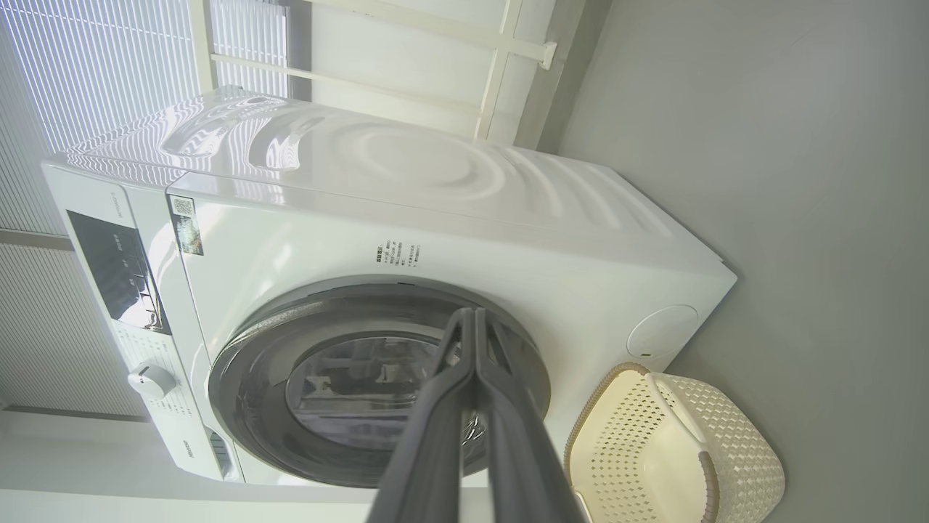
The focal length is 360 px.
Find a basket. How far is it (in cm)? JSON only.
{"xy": [672, 462], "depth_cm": 58.5}
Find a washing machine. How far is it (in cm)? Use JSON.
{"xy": [292, 227], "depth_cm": 37.7}
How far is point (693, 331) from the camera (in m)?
0.539
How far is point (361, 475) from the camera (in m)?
0.656
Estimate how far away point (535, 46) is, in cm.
110.4
